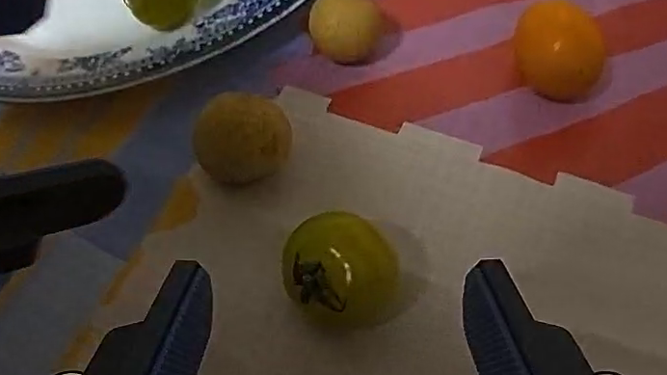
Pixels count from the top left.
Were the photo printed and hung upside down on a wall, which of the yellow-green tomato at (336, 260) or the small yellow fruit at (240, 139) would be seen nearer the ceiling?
The yellow-green tomato
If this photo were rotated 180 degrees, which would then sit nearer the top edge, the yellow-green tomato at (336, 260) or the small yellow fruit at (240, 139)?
The yellow-green tomato
